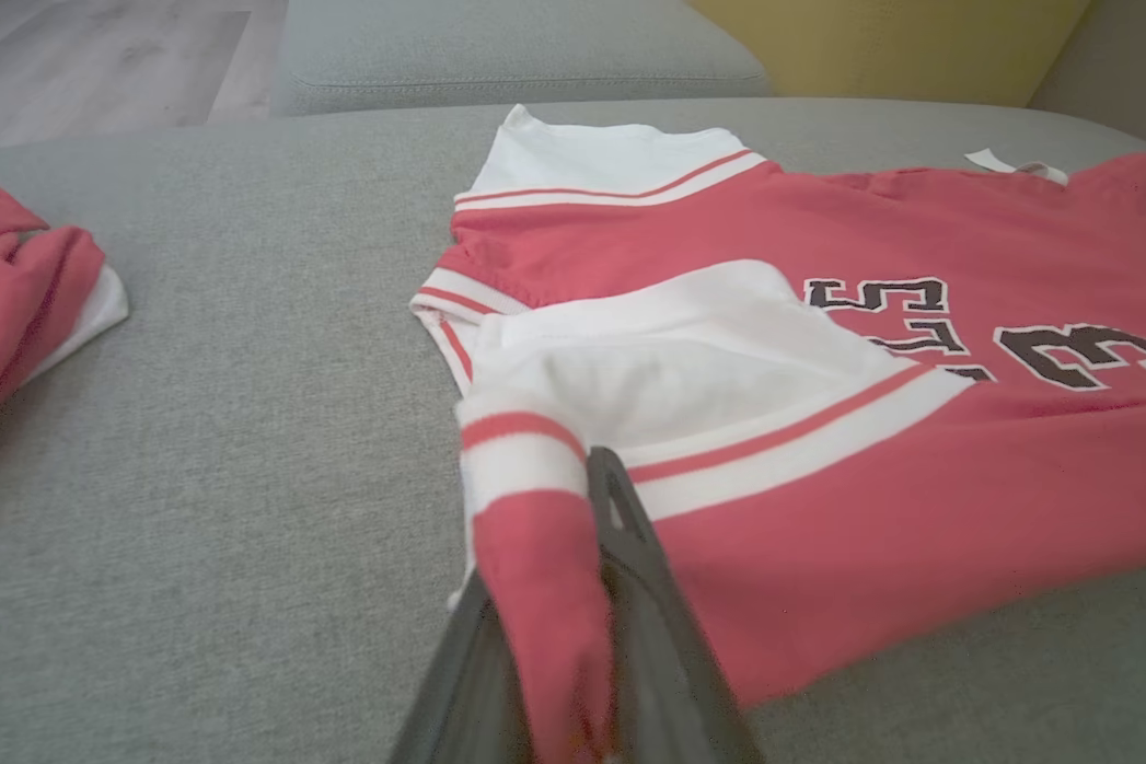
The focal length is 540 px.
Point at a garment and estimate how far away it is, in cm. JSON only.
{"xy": [892, 496], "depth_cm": 13.3}
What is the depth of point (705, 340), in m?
0.171
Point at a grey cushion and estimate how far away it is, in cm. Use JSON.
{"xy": [396, 53], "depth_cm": 50.0}
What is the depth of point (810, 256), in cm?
22.6
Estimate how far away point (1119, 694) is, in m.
0.150
